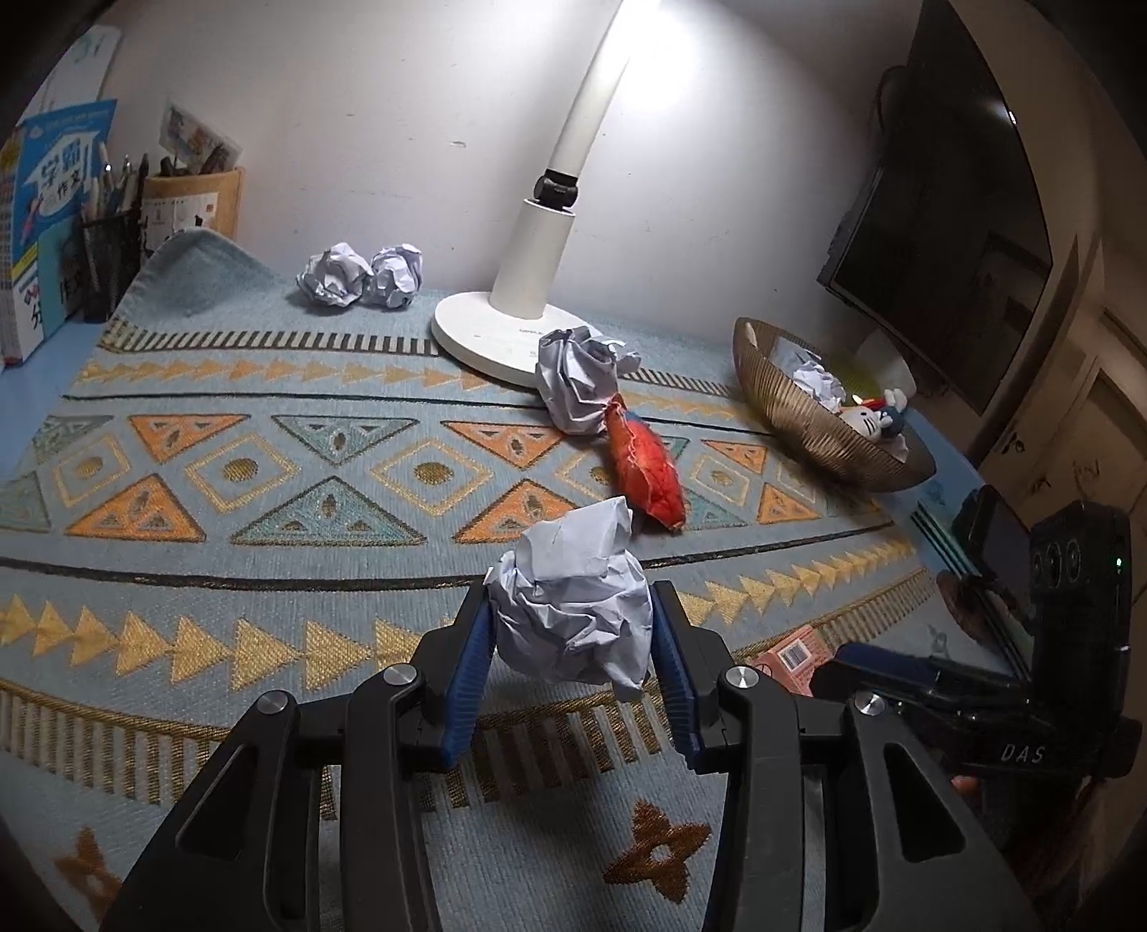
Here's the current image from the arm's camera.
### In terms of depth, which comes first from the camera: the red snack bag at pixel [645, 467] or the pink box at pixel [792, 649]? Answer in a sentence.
Checking the red snack bag at pixel [645, 467] against the pink box at pixel [792, 649], the one with less depth is the pink box.

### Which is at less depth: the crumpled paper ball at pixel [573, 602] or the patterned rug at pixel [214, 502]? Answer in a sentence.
Between the crumpled paper ball at pixel [573, 602] and the patterned rug at pixel [214, 502], the one closer to the camera is the crumpled paper ball.

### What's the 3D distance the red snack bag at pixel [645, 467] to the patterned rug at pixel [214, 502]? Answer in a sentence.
A straight line from the red snack bag at pixel [645, 467] to the patterned rug at pixel [214, 502] would be 8.4 in long.

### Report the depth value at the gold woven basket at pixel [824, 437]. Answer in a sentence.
The gold woven basket at pixel [824, 437] sits 12.4 in from the camera.

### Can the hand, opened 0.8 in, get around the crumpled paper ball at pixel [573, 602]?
no

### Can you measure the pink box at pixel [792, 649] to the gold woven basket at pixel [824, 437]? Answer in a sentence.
Going straight from the pink box at pixel [792, 649] to the gold woven basket at pixel [824, 437] covers 8.2 in.

